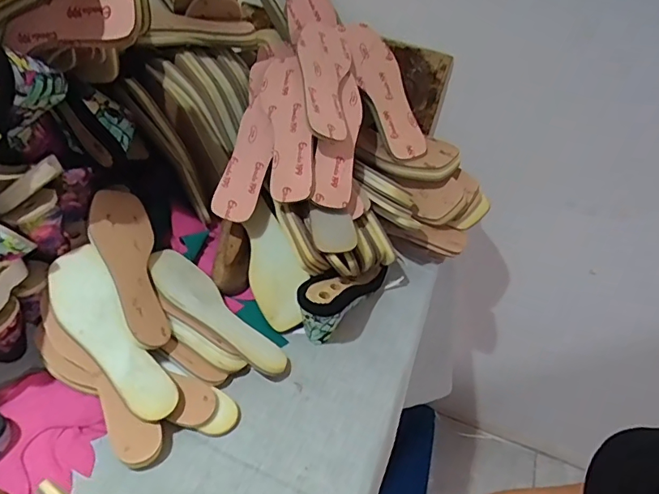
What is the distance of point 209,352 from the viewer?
0.610 meters

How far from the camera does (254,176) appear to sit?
66.2 cm

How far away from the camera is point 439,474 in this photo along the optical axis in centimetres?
134.2

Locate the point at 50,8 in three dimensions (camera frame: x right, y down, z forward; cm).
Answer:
(-27.0, -23.2, 47.8)

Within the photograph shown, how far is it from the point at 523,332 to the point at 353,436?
648mm

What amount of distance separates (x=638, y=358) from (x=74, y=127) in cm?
112.8

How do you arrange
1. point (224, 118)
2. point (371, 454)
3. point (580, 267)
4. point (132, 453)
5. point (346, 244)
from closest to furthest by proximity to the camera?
1. point (132, 453)
2. point (371, 454)
3. point (346, 244)
4. point (224, 118)
5. point (580, 267)

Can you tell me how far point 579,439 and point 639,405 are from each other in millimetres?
169

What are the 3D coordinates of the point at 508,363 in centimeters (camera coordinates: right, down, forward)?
(42.2, 27.4, 116.1)

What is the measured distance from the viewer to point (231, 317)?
2.118 ft

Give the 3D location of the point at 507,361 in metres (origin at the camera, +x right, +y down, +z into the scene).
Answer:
(0.418, 0.270, 1.160)

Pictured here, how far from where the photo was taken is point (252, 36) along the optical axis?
0.699 meters

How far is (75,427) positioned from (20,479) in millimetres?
68

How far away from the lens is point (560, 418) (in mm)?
1183

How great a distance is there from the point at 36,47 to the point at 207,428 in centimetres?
44.2

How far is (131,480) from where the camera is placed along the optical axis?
1.738 ft

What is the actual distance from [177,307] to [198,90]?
1.026 feet

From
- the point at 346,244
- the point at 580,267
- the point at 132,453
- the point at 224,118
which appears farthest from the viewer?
the point at 580,267

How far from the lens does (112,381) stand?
549 millimetres

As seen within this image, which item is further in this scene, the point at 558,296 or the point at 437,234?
the point at 558,296

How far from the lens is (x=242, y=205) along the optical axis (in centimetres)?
64.9

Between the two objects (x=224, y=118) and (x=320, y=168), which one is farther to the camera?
(x=224, y=118)
